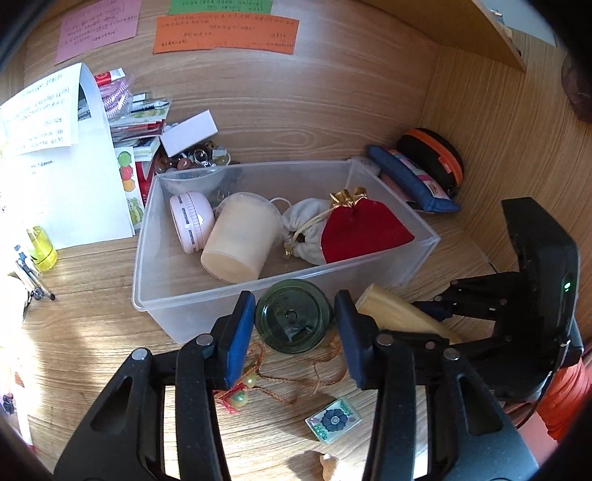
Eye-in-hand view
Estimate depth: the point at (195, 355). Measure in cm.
It's about 6.7cm away.
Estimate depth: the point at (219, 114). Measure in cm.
It's about 29.5cm away.
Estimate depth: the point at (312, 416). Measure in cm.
It's about 13.0cm away.
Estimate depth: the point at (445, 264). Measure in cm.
It's about 28.4cm away.
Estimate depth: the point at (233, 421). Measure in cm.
It's about 12.2cm away.
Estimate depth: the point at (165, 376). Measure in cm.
It's about 6.4cm away.
